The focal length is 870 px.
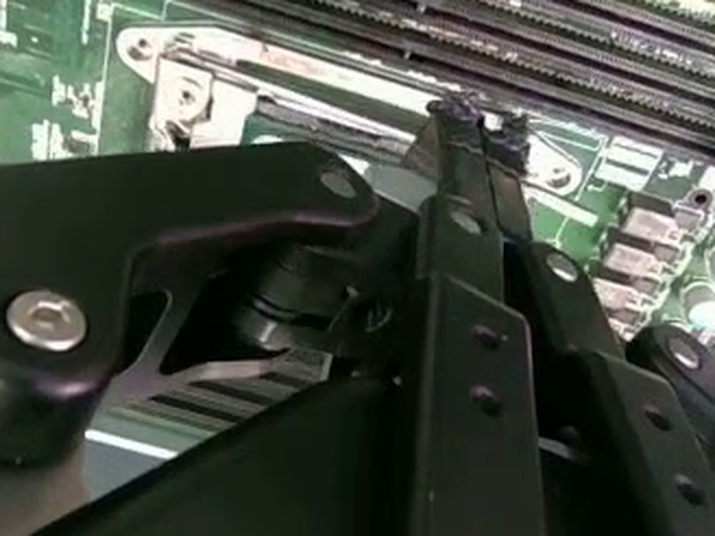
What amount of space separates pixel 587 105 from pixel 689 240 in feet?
0.153

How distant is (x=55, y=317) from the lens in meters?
0.073

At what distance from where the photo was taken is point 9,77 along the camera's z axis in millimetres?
191

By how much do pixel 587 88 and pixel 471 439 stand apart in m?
0.116

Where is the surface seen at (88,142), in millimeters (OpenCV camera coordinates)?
(-61, -29, 199)

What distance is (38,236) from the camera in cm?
8.1

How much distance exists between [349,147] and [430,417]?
117mm

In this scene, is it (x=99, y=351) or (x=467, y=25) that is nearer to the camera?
(x=99, y=351)

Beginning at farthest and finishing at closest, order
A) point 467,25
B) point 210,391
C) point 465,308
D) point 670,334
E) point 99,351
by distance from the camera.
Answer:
point 210,391 → point 467,25 → point 670,334 → point 465,308 → point 99,351

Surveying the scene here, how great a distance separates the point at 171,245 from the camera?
89 millimetres

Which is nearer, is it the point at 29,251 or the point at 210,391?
the point at 29,251

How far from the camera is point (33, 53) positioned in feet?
0.611

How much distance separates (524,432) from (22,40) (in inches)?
5.90

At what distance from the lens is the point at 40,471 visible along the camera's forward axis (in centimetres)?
7.4

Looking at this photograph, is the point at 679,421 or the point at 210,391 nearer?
the point at 679,421

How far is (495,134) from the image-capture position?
155mm

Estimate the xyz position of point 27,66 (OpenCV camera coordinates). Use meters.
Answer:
(-0.072, -0.044, 0.188)

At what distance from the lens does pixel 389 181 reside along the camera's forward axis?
0.131 metres

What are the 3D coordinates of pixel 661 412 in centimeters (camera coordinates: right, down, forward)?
(3.2, 1.5, 9.2)

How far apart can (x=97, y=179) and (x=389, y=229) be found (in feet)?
0.134

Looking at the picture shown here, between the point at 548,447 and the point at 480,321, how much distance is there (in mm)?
15

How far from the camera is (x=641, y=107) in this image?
0.173 metres

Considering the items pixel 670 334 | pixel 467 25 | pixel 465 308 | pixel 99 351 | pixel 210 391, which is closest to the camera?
pixel 99 351
